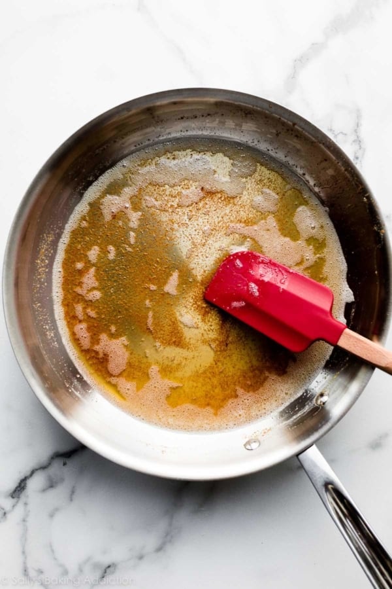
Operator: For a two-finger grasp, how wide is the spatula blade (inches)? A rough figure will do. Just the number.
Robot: 2
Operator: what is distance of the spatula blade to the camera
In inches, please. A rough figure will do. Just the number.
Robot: 21
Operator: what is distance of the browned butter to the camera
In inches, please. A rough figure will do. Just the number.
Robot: 22
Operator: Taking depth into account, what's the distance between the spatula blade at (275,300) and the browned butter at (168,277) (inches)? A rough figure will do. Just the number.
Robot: 3
